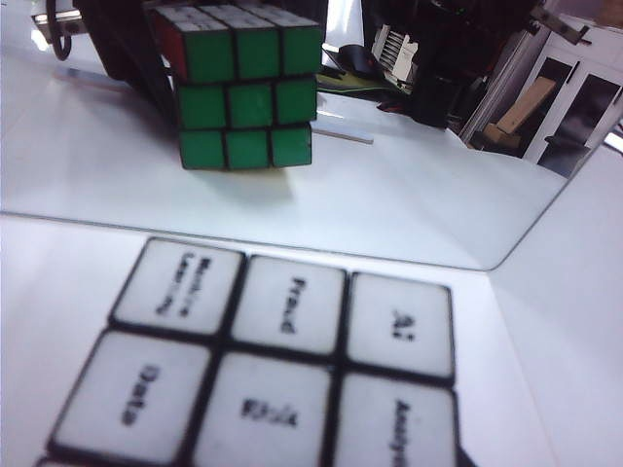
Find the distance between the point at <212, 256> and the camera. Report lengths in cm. Approx. 15.1 cm
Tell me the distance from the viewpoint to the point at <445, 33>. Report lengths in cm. Approx. 31.6 cm
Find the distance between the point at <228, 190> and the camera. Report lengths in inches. Approx. 7.1 in
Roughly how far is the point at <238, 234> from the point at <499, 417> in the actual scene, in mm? Approx. 110 mm
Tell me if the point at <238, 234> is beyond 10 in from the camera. Nope
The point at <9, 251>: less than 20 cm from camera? Yep
